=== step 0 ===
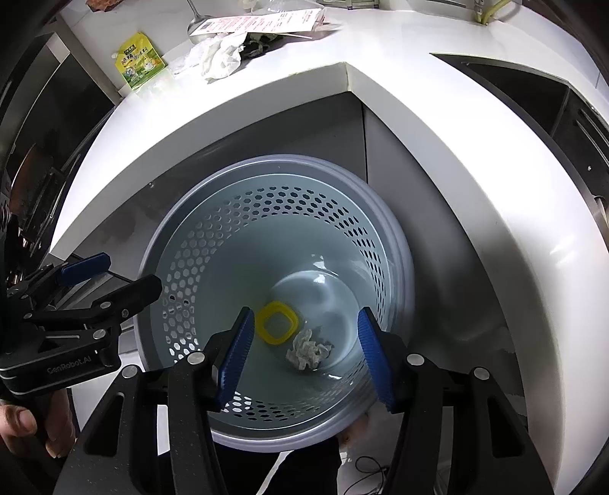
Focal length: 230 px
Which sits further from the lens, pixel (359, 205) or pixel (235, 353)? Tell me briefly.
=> Farther: pixel (359, 205)
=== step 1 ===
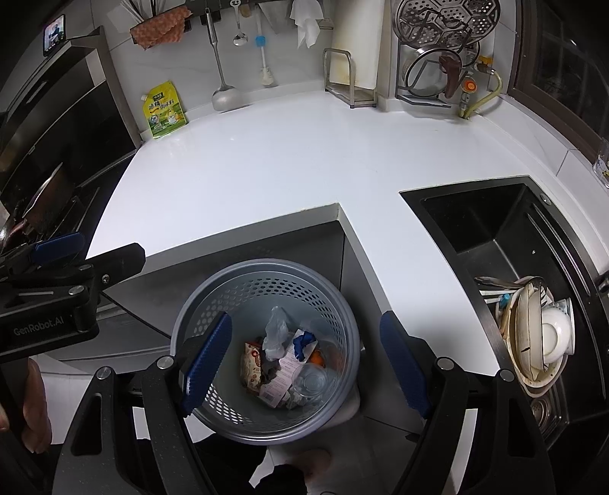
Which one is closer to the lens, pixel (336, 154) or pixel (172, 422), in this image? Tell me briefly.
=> Closer: pixel (172, 422)
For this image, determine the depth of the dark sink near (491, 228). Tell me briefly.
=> Around 438 millimeters.
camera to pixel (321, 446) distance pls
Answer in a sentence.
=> It's about 695 millimeters away.
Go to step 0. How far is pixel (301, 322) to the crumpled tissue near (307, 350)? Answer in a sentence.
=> That's roughly 51 millimeters.
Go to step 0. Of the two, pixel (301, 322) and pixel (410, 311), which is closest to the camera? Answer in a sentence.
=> Pixel (410, 311) sits closer.
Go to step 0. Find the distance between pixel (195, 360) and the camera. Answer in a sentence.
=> Pixel (195, 360) sits about 73 millimeters away.
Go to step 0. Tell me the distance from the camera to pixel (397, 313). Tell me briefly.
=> About 143 millimeters from the camera.
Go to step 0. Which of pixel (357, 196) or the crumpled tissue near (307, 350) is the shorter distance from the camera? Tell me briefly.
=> Should be pixel (357, 196).
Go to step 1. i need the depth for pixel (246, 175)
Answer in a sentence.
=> The depth is 373 millimeters.
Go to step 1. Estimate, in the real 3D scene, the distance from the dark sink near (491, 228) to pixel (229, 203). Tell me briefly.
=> approx 580 millimeters
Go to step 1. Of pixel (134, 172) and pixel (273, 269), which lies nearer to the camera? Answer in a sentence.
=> Pixel (273, 269) is closest.
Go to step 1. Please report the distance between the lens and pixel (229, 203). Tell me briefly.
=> Maybe 334 millimeters.
